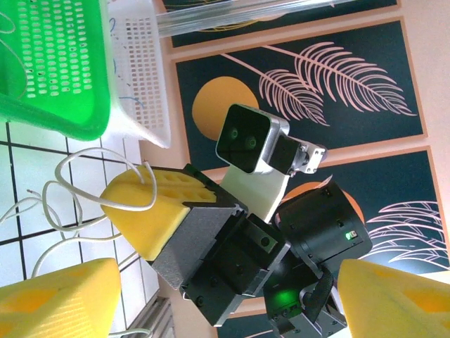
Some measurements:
<question>How far in front of the tool tip does the green basket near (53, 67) sit along the gripper's axis, ignoring sideways offset? Measure in centimeters. Number only.</question>
<answer>26.3</answer>
<question>Up or down, in the image from the gripper's camera, to point the fingers at the green basket?</question>
<answer>up</answer>
<question>how far left-right is the green basket relative to the hand
Measure in centimeters. Number only. Use signs: + is left.</question>
<answer>19.6</answer>
